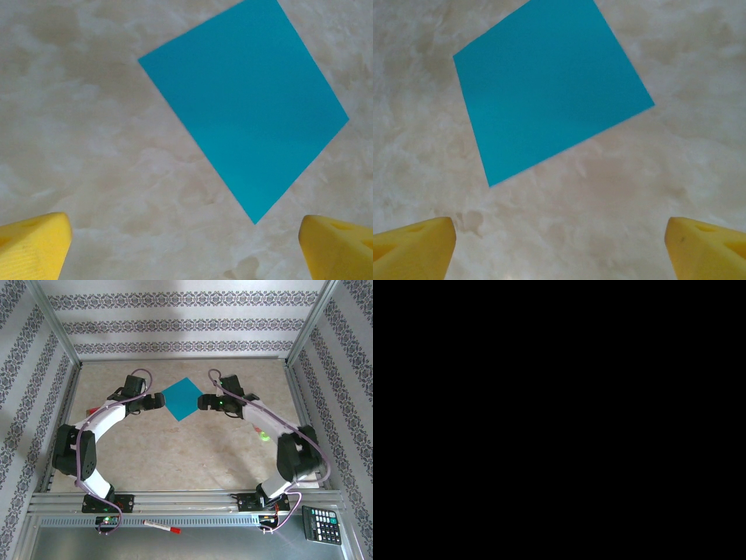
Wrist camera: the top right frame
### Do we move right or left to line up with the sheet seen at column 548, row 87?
Left.

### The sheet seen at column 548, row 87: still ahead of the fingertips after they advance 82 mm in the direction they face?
Yes.

